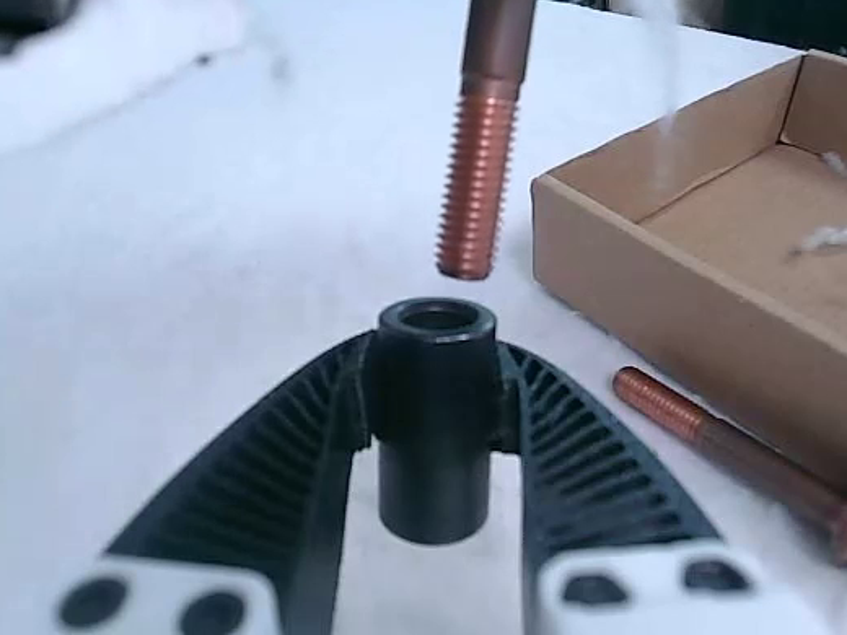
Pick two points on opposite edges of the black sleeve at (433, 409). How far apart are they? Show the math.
True span: about 4.3 cm
Edge pixels: (433, 298), (433, 544)
Span in pixels = 544 - 298 = 246 px
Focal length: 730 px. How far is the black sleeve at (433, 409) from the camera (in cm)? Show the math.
Distance = focal length * true span / span in pixels = 730 * 4.3 / 246 = 12.8 cm
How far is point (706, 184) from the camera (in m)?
0.318
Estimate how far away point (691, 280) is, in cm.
20.7
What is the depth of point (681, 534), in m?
0.084
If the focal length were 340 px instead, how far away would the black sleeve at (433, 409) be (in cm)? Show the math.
Distance = focal length * true span / span in pixels = 340 * 4.3 / 246 = 5.9 cm
